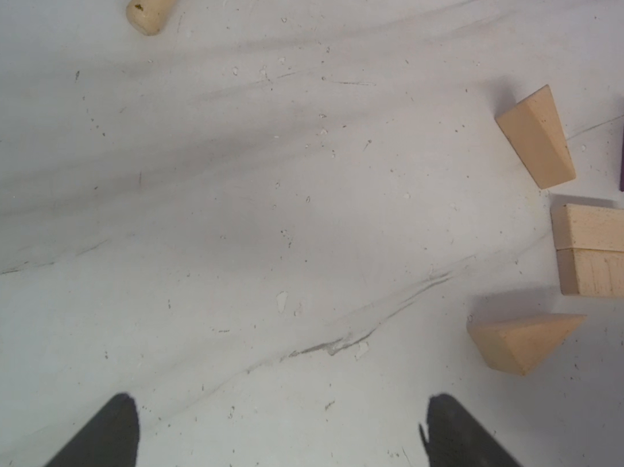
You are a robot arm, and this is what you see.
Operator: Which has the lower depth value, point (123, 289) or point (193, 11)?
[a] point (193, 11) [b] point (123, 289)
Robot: b
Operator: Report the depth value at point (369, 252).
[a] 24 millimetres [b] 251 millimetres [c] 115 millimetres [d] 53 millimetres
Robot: b
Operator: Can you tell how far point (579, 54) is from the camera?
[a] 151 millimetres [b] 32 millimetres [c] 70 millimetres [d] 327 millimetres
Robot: d
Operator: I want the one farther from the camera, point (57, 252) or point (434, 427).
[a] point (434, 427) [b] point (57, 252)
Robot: b
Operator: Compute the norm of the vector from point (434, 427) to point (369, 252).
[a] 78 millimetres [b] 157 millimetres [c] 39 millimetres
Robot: b
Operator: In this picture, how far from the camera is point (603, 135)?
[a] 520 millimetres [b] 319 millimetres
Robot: b
